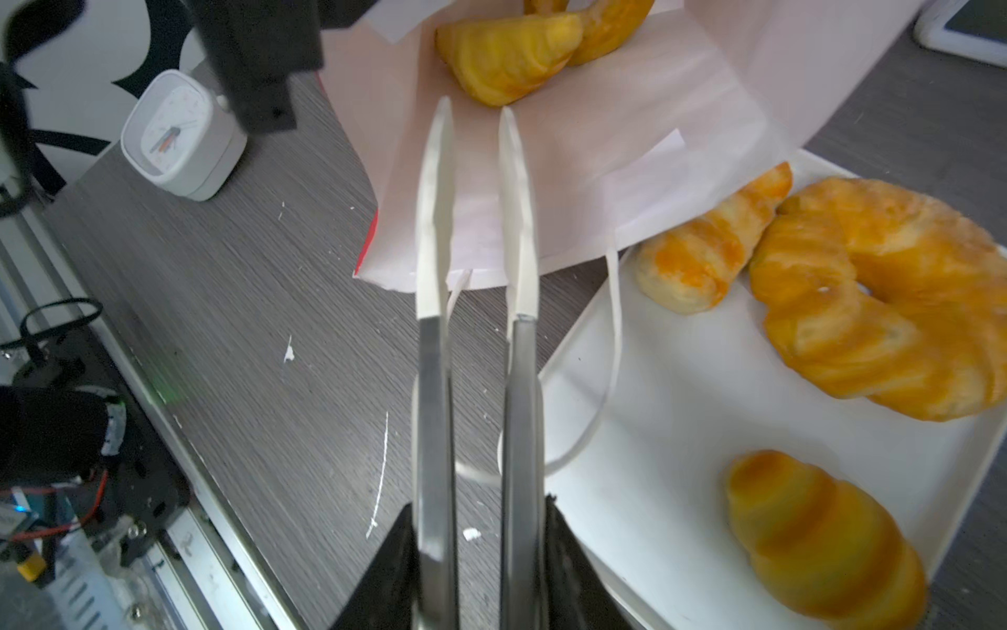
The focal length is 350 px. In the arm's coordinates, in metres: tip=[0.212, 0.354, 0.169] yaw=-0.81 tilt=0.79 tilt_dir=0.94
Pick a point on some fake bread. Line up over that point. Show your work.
Fake bread: at (506, 54)
Where the gripper would land: (518, 471)
Error right in the picture: about 0.011 m (measured in the arm's xy plane; from this camera angle, the point appears left of the landing spot)
Error up in the picture: about 0.212 m
Picture right, in the arm's axes = (cos(yaw), sin(yaw)) = (cos(-0.81), sin(-0.81)) = (0.689, -0.724)
Picture up, in the arm's axes = (-sin(yaw), cos(yaw)) = (0.724, 0.689)
Move = error right * picture right + error up * picture up = 0.011 * (0.689, -0.724) + 0.212 * (0.724, 0.689) = (0.161, 0.138) m
Goal = tip + move = (0.212, 0.354) + (0.161, 0.138) = (0.373, 0.492) m
Distance to move = sqrt(0.161^2 + 0.138^2) = 0.212 m
Lined up before moving (within 0.02 m)? 0.212 >= 0.02, so no
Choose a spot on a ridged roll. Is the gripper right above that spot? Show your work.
Ridged roll: at (817, 539)
Where the gripper would land: (518, 471)
Error right in the picture: about 0.146 m
Error up in the picture: about -0.026 m
Picture right, in the arm's axes = (cos(yaw), sin(yaw)) = (cos(-0.81), sin(-0.81)) = (0.689, -0.724)
Picture up, in the arm's axes = (-sin(yaw), cos(yaw)) = (0.724, 0.689)
Move = error right * picture right + error up * picture up = 0.146 * (0.689, -0.724) + (-0.026) * (0.724, 0.689) = (0.082, -0.124) m
Goal = tip + move = (0.212, 0.354) + (0.082, -0.124) = (0.294, 0.230) m
Distance to move = sqrt(0.082^2 + (-0.124)^2) = 0.149 m
Lined up (within 0.02 m)? 0.149 >= 0.02, so no
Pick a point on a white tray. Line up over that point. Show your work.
White tray: at (681, 426)
Where the gripper would land: (518, 471)
Error right in the picture: about 0.107 m
Error up in the picture: about 0.025 m
Picture right, in the arm's axes = (cos(yaw), sin(yaw)) = (cos(-0.81), sin(-0.81)) = (0.689, -0.724)
Picture up, in the arm's axes = (-sin(yaw), cos(yaw)) = (0.724, 0.689)
Move = error right * picture right + error up * picture up = 0.107 * (0.689, -0.724) + 0.025 * (0.724, 0.689) = (0.092, -0.060) m
Goal = tip + move = (0.212, 0.354) + (0.092, -0.060) = (0.304, 0.294) m
Distance to move = sqrt(0.092^2 + (-0.060)^2) = 0.110 m
Lined up before moving (within 0.02 m)? 0.110 >= 0.02, so no
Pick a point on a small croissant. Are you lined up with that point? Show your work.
Small croissant: at (708, 245)
Where the gripper would land: (518, 471)
Error right in the picture: about 0.123 m
Error up in the picture: about 0.120 m
Picture right, in the arm's axes = (cos(yaw), sin(yaw)) = (cos(-0.81), sin(-0.81)) = (0.689, -0.724)
Picture up, in the arm's axes = (-sin(yaw), cos(yaw)) = (0.724, 0.689)
Move = error right * picture right + error up * picture up = 0.123 * (0.689, -0.724) + 0.120 * (0.724, 0.689) = (0.172, -0.006) m
Goal = tip + move = (0.212, 0.354) + (0.172, -0.006) = (0.384, 0.348) m
Distance to move = sqrt(0.172^2 + (-0.006)^2) = 0.172 m
Lined up (within 0.02 m)? 0.172 >= 0.02, so no
